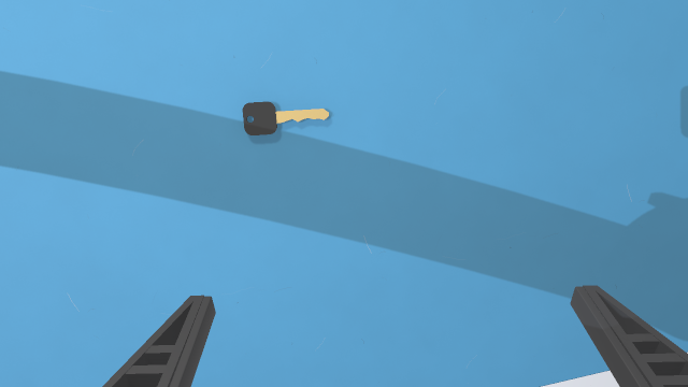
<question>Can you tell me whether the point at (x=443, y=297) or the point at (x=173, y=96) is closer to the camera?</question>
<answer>point at (x=173, y=96)</answer>
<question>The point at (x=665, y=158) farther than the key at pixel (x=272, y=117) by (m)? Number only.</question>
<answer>0.039</answer>
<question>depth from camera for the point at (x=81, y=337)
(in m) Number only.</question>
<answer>0.270</answer>
